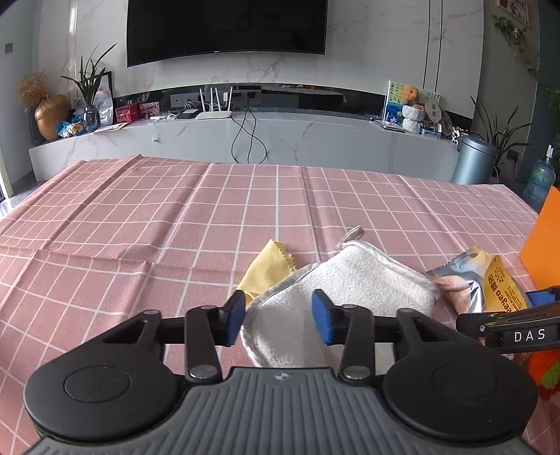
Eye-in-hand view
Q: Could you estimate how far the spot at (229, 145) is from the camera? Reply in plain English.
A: The estimated depth of the spot at (229, 145) from the camera is 1.367 m.
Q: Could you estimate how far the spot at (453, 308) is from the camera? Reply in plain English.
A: The estimated depth of the spot at (453, 308) from the camera is 0.199 m.
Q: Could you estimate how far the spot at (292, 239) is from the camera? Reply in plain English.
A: The estimated depth of the spot at (292, 239) from the camera is 0.282 m.
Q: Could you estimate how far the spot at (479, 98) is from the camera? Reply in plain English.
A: The estimated depth of the spot at (479, 98) from the camera is 1.305 m.
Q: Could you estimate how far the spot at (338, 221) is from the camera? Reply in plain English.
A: The estimated depth of the spot at (338, 221) from the camera is 0.315 m.
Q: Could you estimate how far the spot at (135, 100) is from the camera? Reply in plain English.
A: The estimated depth of the spot at (135, 100) from the camera is 1.403 m.
